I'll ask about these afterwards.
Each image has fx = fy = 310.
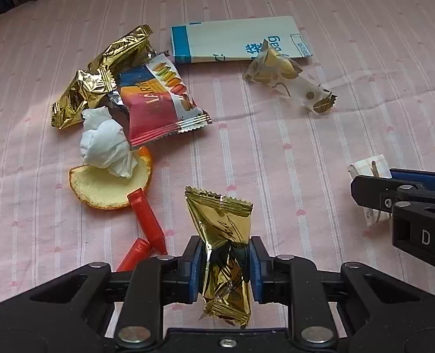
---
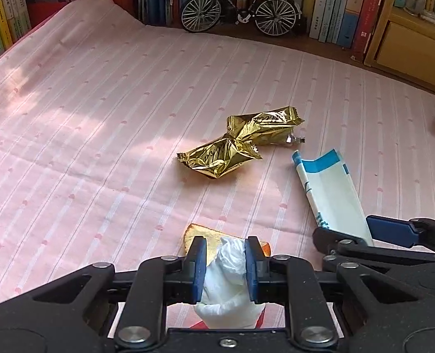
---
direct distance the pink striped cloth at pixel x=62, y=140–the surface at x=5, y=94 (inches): 5.2
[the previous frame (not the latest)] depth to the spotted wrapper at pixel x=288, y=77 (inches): 8.7
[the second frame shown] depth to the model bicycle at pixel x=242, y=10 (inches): 16.6
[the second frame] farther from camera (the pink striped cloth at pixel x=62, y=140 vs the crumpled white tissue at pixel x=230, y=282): pink striped cloth
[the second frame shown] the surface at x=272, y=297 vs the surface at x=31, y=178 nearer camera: surface at x=272, y=297
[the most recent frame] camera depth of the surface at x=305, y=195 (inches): 10.6
